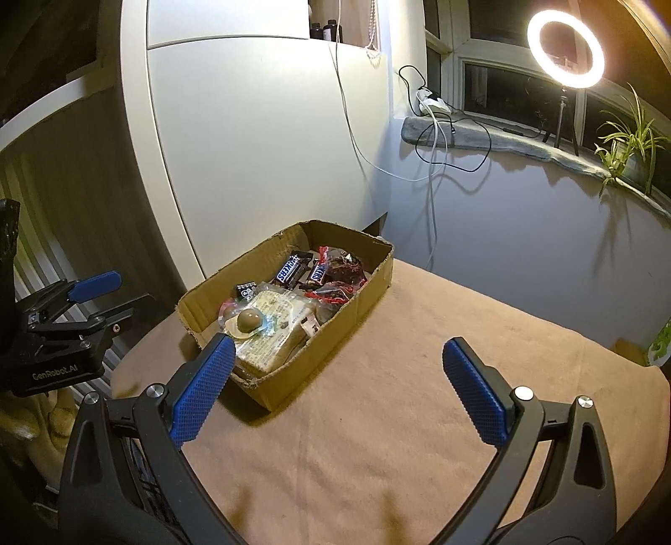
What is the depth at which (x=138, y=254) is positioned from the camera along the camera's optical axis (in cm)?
35.9

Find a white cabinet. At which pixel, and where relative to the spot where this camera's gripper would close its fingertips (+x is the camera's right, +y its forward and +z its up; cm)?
[260, 138], offset (-12.7, 24.5, 24.4)

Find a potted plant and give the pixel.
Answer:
(629, 147)

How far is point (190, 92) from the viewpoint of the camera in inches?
9.71

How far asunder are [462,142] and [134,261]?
2.564 ft

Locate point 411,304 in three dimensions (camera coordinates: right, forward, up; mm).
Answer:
(97, 330, -51)

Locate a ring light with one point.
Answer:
(566, 48)

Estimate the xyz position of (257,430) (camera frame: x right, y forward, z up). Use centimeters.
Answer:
(-7.6, 20.2, -15.7)

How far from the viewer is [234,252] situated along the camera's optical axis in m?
0.415

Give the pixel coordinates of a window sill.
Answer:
[503, 143]

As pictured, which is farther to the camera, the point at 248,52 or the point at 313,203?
the point at 313,203

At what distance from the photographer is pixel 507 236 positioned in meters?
0.599

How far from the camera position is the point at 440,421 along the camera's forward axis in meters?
0.201

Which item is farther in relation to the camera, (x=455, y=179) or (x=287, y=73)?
(x=455, y=179)

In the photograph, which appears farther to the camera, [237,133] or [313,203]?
[313,203]

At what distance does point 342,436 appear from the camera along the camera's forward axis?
0.199 m

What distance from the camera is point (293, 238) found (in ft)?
1.317

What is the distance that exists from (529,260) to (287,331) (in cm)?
67.8

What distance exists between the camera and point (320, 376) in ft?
0.832

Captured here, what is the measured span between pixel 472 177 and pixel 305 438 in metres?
0.683

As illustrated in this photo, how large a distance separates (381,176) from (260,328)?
60.1 cm
